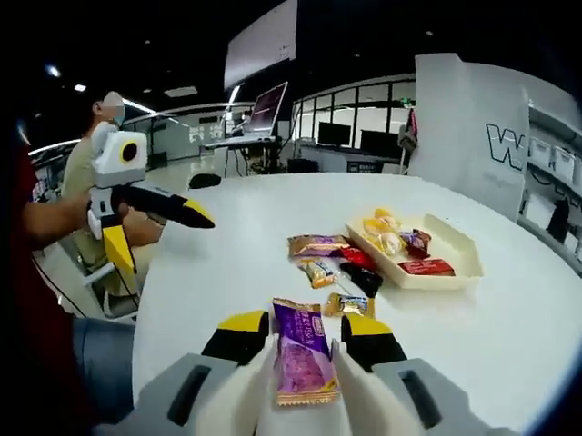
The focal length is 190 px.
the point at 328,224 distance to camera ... 31.9 centimeters
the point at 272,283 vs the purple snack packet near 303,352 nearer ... the purple snack packet near 303,352
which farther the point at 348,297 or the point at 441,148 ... the point at 441,148
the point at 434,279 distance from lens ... 15.2 centimeters
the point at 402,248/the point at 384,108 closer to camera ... the point at 402,248
